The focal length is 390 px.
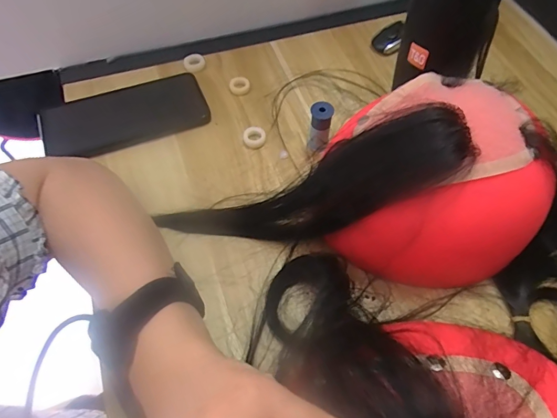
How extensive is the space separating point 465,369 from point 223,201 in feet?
0.822

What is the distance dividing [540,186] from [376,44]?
298mm

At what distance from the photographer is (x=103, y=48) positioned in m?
0.459

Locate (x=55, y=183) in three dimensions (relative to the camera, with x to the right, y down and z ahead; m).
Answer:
(-0.162, -0.019, 0.297)

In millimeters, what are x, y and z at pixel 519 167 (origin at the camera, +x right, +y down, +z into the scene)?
(163, -28, 249)

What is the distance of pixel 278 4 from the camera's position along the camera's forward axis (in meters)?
0.471

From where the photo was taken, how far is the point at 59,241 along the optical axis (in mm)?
284

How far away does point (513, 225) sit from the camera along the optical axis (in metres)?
0.268

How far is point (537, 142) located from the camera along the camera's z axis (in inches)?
9.99

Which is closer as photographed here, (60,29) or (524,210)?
(524,210)

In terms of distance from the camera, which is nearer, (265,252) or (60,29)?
(265,252)

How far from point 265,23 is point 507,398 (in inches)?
18.73

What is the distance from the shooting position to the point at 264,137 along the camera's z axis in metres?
0.408

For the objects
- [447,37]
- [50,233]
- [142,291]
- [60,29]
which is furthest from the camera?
[60,29]

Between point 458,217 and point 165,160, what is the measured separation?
0.933 ft

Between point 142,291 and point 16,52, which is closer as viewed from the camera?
point 142,291

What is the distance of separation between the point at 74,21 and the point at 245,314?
33.1 cm

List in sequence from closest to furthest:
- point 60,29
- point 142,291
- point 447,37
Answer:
point 142,291, point 447,37, point 60,29

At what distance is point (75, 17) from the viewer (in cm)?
39.2

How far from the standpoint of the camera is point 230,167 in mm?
394

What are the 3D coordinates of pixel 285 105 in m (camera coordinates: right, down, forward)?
(0.009, -0.116, 0.434)

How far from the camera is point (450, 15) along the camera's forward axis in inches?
11.94

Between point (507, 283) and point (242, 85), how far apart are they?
13.31 inches
